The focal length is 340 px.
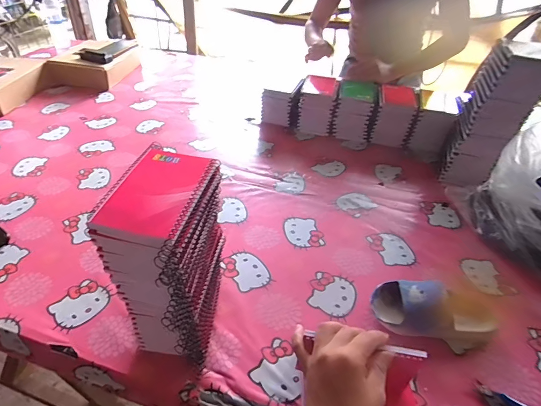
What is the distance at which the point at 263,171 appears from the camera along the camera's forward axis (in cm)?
81.4

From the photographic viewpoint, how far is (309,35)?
1290mm

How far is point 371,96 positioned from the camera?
0.894m

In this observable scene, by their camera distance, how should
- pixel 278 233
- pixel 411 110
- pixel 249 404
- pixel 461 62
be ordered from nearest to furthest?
pixel 249 404
pixel 278 233
pixel 411 110
pixel 461 62

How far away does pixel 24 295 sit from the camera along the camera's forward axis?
0.500 meters

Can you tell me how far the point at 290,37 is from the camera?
1906mm

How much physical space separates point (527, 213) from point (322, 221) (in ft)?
1.139

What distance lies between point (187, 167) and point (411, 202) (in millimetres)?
559

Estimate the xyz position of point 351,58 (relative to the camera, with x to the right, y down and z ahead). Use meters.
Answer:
(0.306, -0.556, 1.349)

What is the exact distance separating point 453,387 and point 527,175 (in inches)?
15.48

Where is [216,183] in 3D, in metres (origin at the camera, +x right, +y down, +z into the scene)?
(-0.062, -0.022, 0.381)

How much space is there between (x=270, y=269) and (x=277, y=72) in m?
1.727

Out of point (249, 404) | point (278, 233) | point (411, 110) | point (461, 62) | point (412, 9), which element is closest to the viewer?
point (249, 404)

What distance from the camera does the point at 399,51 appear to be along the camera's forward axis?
140.8cm

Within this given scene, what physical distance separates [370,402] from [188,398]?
22.8cm

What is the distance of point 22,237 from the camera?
0.585 meters

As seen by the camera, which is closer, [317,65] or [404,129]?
[404,129]

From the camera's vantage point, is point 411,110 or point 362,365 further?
point 411,110

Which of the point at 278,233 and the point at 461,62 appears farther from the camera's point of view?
the point at 461,62

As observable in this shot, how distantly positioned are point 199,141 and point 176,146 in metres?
0.064

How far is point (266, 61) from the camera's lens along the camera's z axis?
2.058 m

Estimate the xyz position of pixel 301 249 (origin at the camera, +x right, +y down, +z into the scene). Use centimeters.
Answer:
(5.5, 8.5, 63.5)

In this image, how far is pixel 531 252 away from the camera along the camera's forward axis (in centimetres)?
62.3
